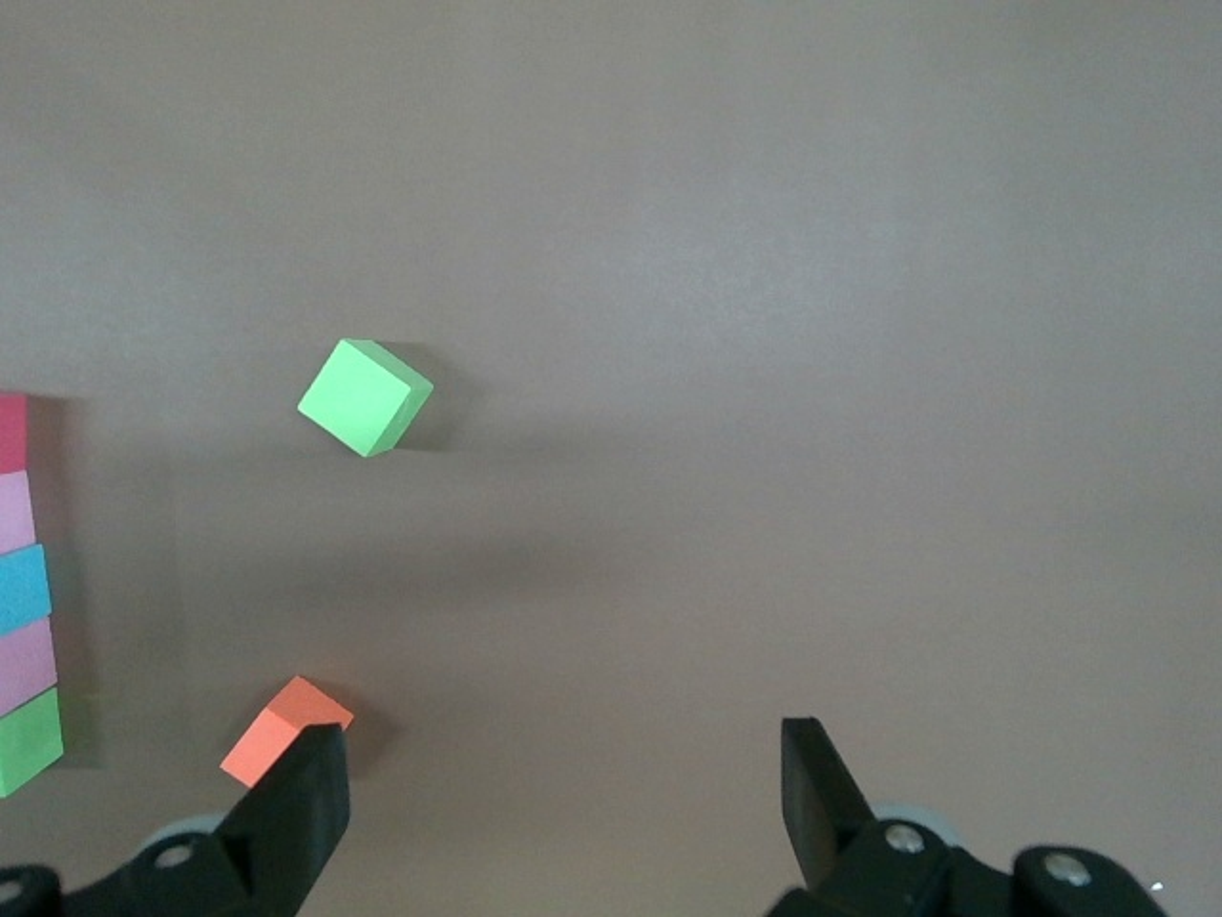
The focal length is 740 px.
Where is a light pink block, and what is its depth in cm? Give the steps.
Location: (14, 486)
Edges: (18, 472), (18, 549)
Span in pixels = 549 - 472 = 77 px
Actual span ~ 5.9 cm
Distance = focal length * actual span / span in pixels = 740 * 5.9 / 77 = 56.7 cm
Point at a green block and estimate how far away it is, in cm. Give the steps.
Location: (367, 392)
Edges: (323, 368), (407, 425)
Span in pixels = sqrt((407 - 323)**2 + (425 - 368)**2) = 102 px
Actual span ~ 6.9 cm
Distance = focal length * actual span / span in pixels = 740 * 6.9 / 102 = 50.1 cm
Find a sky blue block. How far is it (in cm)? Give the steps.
Location: (23, 568)
Edges: (25, 549), (25, 625)
Span in pixels = 625 - 549 = 76 px
Actual span ~ 6.0 cm
Distance = focal length * actual span / span in pixels = 740 * 6.0 / 76 = 58.4 cm
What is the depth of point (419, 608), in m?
0.596
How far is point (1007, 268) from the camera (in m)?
0.553
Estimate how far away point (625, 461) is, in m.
0.576
